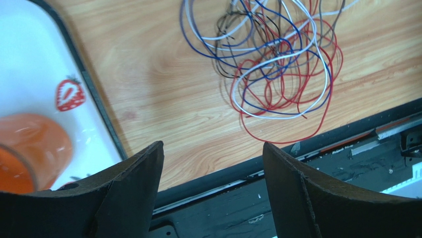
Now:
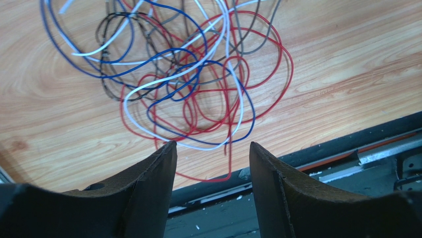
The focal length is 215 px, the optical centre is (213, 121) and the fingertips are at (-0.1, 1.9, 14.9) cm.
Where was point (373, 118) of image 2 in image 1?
[387, 103]
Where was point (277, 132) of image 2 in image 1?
[326, 111]
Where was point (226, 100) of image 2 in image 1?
[297, 84]
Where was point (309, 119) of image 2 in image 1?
[347, 102]
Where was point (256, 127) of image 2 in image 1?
[312, 107]
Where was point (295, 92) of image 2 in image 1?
[340, 80]
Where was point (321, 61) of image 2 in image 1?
[357, 59]
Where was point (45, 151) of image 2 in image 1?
[149, 122]
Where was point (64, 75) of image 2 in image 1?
[182, 56]
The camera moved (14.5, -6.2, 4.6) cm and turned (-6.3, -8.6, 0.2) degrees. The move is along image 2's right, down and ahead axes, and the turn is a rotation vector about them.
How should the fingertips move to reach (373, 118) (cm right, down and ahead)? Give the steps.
Same point in image 1: (387, 103)
Lens distortion: small
Without the rotation = (387, 103) rotated by (6.3, 8.6, -0.2) degrees = (452, 73)
Parallax in x = 452 - 373 = 79 px
Pixels from centre = 452 - 213 = 239 px
Depth = (focal length * move right - pixels from centre * move ahead) / parallax = (215 * 14.5 - 239 * 4.6) / 79 = (3117.5 - 1099.4) / 79 = 2018.1 / 79 = 25.5 cm
Right of the camera ≈ 19.2 cm
Down from the camera ≈ -0.3 cm
From the fingertips = (right, down, depth) - fingertips = (19.2, -0.3, 25.5) - (-0.1, 1.9, 14.9) = (19.3, -2.2, 10.6) cm
Is that point where the fingertips would close? no
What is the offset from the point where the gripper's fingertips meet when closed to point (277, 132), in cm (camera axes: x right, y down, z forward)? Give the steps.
Same point in image 1: (326, 111)
Lens distortion: small
Without the rotation = (326, 111) rotated by (6.3, 8.6, -0.2) degrees = (373, 84)
Parallax in x = 373 - 277 = 96 px
Pixels from centre = 373 - 213 = 160 px
Depth = (focal length * move right - pixels from centre * move ahead) / parallax = (215 * 14.5 - 160 * 4.6) / 96 = (3117.5 - 736) / 96 = 2381.5 / 96 = 24.8 cm
Right of the camera = (x - centre x) * depth / focal length = (277 - 213) * 24.8 / 215 = 7.4 cm
Down from the camera = (y - centre y) * depth / focal length = (132 - 121) * 24.8 / 215 = 1.3 cm
From the fingertips = (right, down, depth) - fingertips = (7.4, 1.3, 24.8) - (-0.1, 1.9, 14.9) = (7.5, -0.6, 9.9) cm
Is that point where the fingertips would close? no
